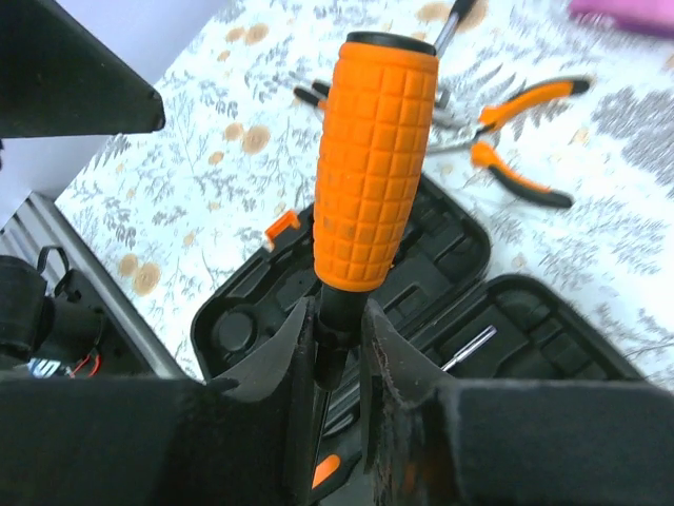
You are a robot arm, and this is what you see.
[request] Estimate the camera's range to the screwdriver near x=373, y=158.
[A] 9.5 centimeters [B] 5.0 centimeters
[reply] A
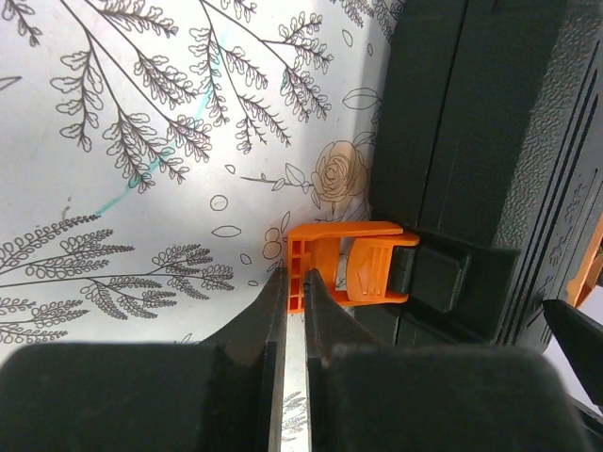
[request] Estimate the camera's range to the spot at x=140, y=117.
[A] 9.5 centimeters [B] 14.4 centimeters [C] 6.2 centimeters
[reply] A
